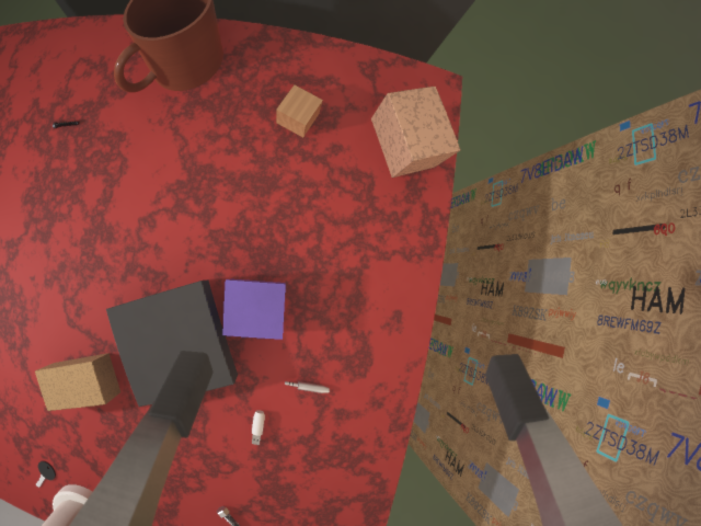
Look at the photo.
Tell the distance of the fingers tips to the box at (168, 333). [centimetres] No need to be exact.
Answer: 25
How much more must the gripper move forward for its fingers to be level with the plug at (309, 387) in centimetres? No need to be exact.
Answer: 16
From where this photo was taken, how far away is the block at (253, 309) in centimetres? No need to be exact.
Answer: 30
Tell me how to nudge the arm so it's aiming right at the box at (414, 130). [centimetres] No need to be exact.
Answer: right 6, then up 4
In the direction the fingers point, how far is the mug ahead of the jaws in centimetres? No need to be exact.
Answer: 24
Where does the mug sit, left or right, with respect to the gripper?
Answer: left
